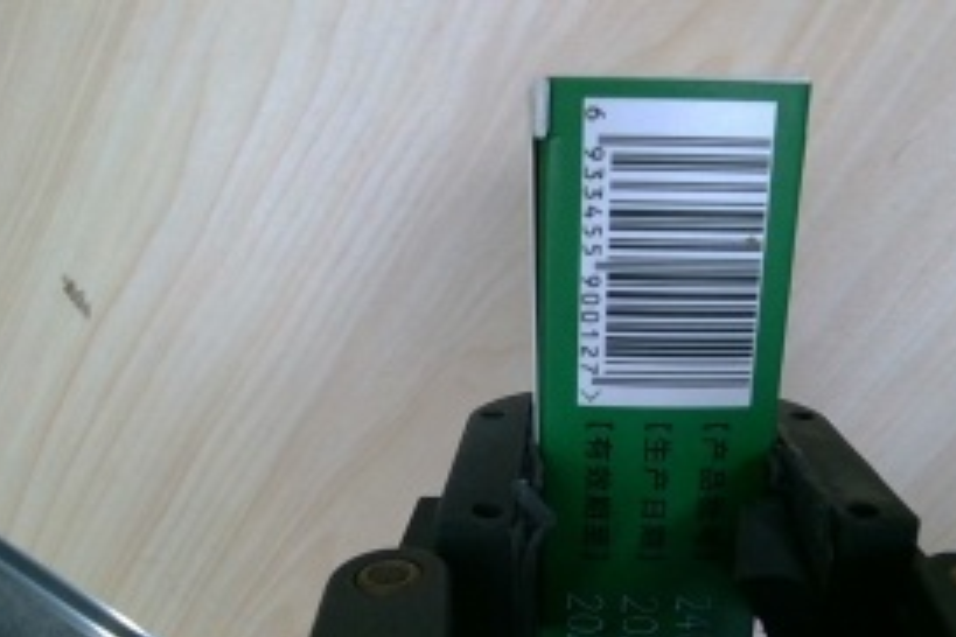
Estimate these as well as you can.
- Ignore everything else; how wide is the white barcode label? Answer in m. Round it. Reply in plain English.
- That'd be about 0.02 m.
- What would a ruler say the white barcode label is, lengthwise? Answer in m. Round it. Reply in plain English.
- Roughly 0.03 m.
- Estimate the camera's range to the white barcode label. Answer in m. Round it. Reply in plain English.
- Somewhere near 0.08 m.
